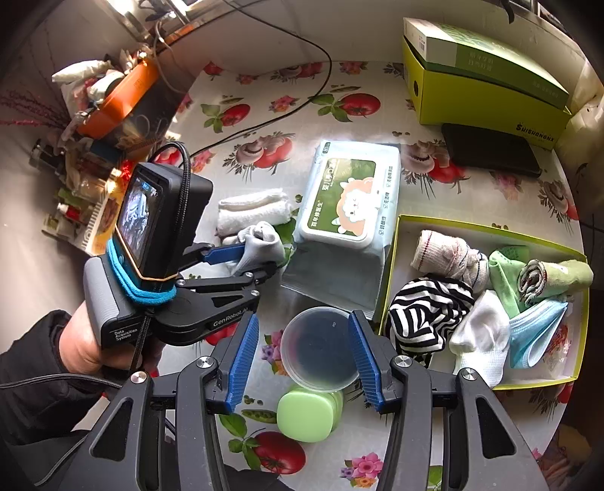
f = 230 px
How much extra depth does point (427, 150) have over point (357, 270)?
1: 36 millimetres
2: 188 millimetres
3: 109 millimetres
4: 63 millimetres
4
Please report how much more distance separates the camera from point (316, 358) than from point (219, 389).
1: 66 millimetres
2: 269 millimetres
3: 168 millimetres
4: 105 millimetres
4
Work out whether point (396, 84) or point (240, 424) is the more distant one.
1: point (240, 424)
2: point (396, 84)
2
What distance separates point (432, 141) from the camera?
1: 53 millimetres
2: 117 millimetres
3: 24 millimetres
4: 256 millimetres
4
